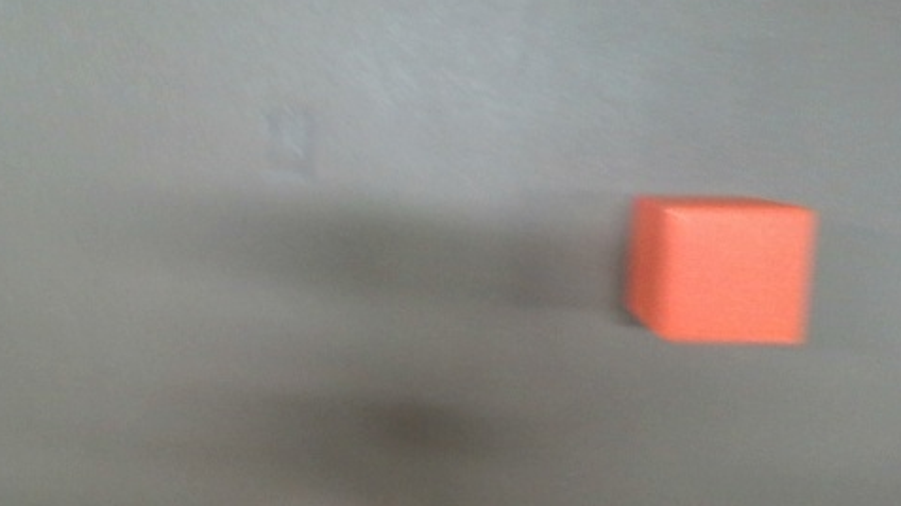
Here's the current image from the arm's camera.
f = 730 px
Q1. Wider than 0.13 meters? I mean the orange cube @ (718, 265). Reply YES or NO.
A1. NO

